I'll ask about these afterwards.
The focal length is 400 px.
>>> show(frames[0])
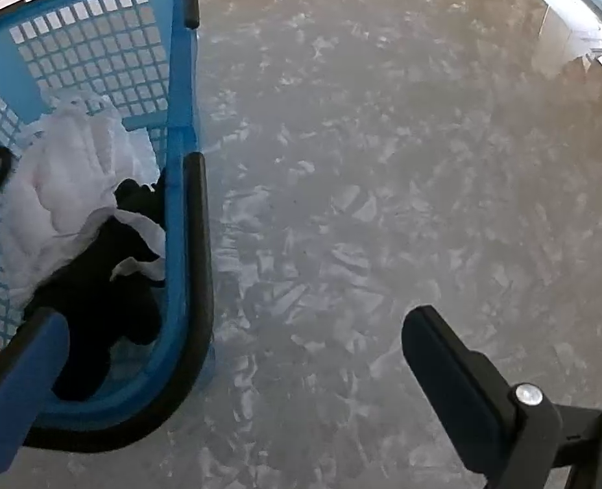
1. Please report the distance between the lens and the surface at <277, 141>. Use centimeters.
28.9 centimeters.
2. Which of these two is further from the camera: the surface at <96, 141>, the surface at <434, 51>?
The surface at <434, 51>.
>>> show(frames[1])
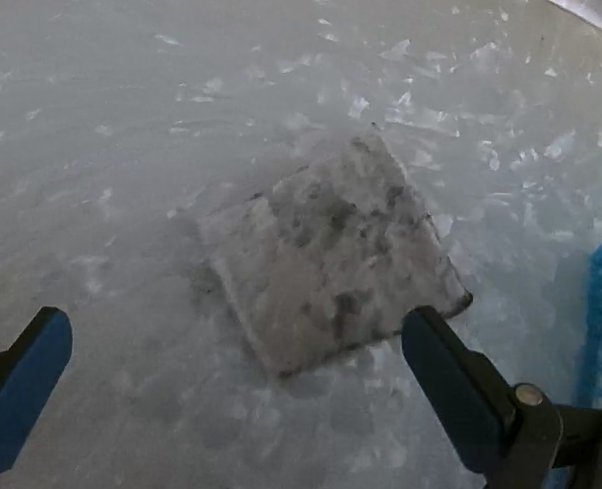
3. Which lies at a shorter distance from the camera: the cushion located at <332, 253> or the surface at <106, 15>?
The cushion located at <332, 253>.
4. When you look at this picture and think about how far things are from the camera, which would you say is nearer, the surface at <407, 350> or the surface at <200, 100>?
The surface at <407, 350>.
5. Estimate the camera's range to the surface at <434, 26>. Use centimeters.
20.4 centimeters.
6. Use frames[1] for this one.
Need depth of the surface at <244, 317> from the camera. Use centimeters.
14.5 centimeters.
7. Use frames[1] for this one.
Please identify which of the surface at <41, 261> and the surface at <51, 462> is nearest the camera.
The surface at <51, 462>.
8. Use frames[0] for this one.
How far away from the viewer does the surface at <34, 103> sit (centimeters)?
24.2 centimeters.
